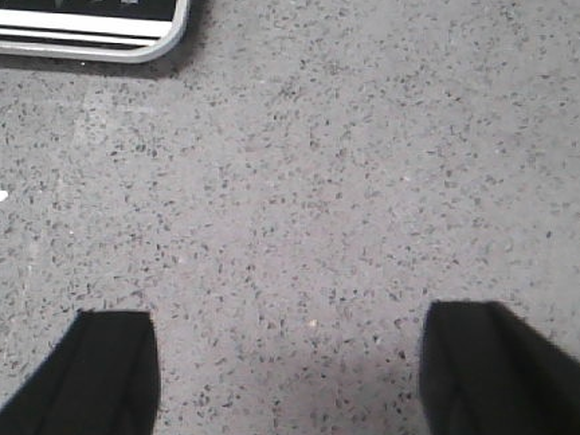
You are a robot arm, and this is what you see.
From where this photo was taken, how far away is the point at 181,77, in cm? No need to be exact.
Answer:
approx. 28 cm
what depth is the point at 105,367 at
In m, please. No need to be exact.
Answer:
approx. 0.09 m
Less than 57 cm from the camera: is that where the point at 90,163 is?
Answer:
yes
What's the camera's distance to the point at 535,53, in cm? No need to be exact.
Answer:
approx. 28 cm
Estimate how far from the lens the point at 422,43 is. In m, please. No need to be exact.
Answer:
approx. 0.28 m
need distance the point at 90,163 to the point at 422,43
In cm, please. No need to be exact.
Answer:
approx. 15 cm
